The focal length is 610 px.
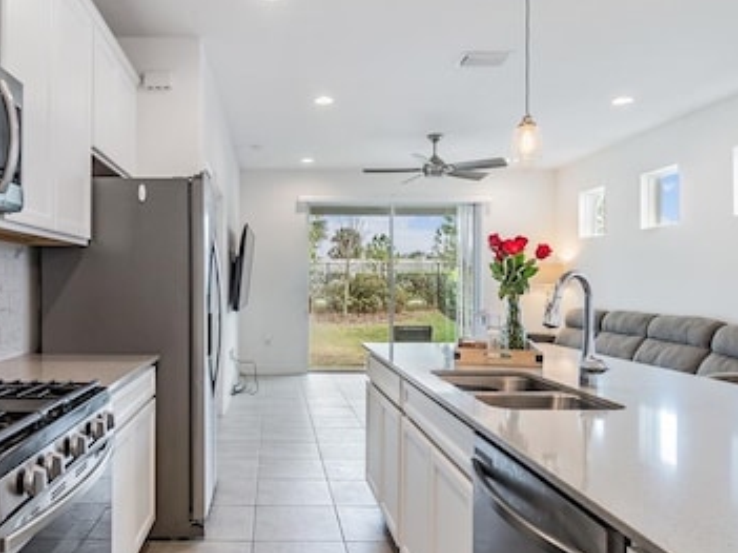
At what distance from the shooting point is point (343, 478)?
3.86m

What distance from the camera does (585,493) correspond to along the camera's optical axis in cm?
108

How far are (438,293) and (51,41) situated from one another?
7060 millimetres

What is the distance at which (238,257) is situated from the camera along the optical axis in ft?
20.1

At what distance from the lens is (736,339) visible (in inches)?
206

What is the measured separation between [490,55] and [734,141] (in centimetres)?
267

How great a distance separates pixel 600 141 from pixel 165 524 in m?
6.39

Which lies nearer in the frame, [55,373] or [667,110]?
[55,373]

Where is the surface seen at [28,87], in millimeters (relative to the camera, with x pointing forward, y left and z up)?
(1946, 1182, 657)

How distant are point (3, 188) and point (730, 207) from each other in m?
5.87

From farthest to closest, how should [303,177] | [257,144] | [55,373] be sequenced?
[303,177]
[257,144]
[55,373]

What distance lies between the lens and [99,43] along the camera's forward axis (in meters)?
2.76

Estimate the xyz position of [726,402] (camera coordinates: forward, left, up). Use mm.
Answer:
(1980, -1032, -376)

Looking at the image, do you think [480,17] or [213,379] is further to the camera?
[480,17]

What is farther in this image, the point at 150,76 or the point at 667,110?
the point at 667,110

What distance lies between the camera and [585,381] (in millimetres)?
2305

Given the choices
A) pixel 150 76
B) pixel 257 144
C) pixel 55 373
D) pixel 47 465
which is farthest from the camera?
pixel 257 144

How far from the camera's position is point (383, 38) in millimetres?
3954

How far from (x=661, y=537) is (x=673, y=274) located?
6.15m

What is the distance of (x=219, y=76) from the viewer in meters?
4.52

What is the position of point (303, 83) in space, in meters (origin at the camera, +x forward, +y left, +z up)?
(4.75, 0.54, 1.51)

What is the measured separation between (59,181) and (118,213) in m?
0.50

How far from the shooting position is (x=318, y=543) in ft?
9.37
